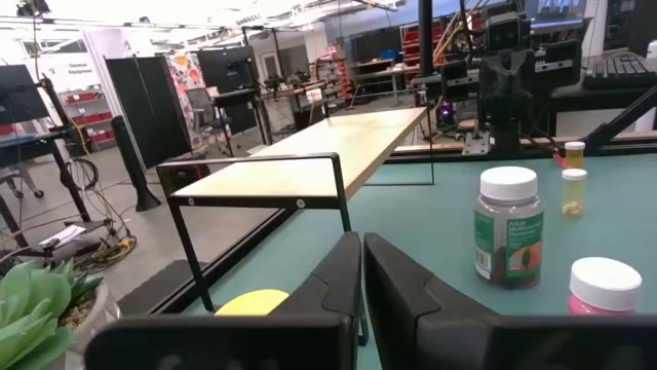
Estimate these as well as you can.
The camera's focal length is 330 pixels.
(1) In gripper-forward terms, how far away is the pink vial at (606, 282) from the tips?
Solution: The remaining forward travel before the fingers are even with the pink vial at (606, 282) is 9.4 centimeters.
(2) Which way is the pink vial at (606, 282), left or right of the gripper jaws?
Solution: In this image, the pink vial at (606, 282) sits on the gripper's right.
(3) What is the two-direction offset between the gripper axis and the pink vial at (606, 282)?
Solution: In the tool frame, pointing the fingers straight at the pink vial at (606, 282) calls for a shift of 17.7 centimeters to the right and 8.2 centimeters down.
